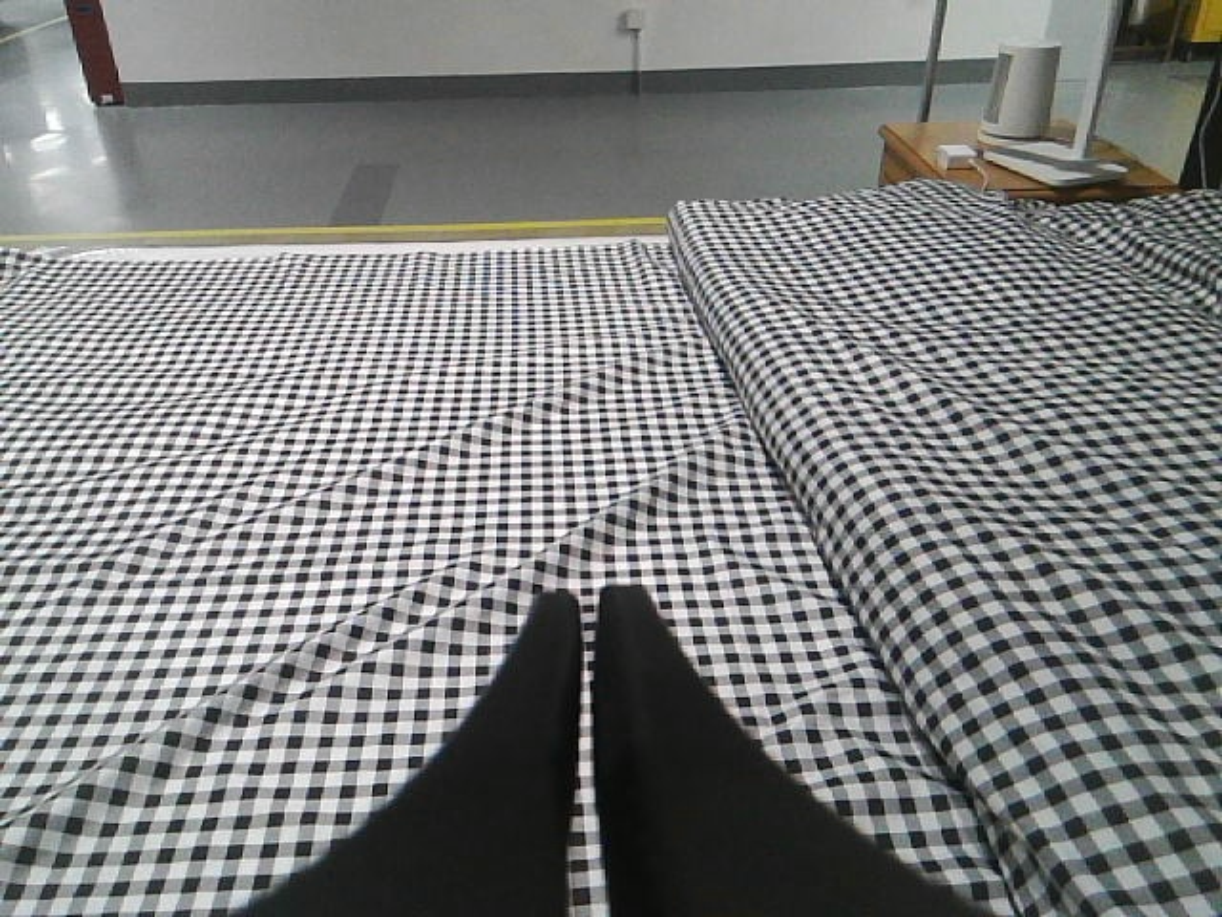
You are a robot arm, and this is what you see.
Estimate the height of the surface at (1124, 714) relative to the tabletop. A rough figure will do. ~84 mm
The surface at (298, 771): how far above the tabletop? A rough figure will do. ~0 mm
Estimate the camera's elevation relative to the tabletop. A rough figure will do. ~513 mm
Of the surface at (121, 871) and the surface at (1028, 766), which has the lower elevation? the surface at (121, 871)
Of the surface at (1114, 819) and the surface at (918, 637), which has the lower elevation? the surface at (918, 637)
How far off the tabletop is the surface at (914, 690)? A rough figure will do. ~33 mm
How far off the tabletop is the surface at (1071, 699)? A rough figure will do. ~82 mm
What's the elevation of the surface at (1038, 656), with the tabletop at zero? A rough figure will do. ~83 mm
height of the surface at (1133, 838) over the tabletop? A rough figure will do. ~74 mm
